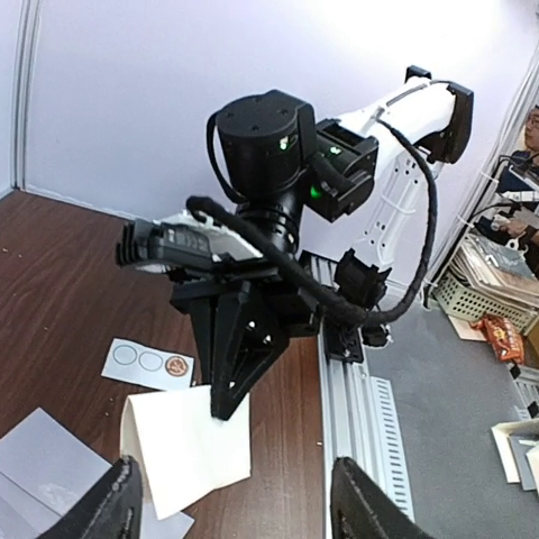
Input: distance gripper fingertips→the small white sticker strip?
Output: 0.41 metres
Input: So is the envelope @ 191,454 left of the fingers, or right of them?
Output: left
Input: How far away along the pointing direction is the envelope @ 191,454 from the gripper fingertips?
Output: 0.08 metres
